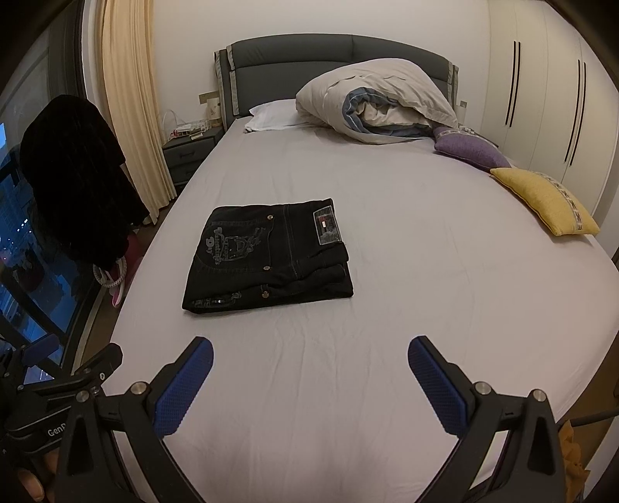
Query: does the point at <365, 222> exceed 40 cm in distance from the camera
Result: Yes
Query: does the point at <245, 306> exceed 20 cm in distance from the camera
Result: Yes
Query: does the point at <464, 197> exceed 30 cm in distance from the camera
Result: Yes
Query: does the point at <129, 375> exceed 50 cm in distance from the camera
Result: No
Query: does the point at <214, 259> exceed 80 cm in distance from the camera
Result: No
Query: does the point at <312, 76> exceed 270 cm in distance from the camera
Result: No
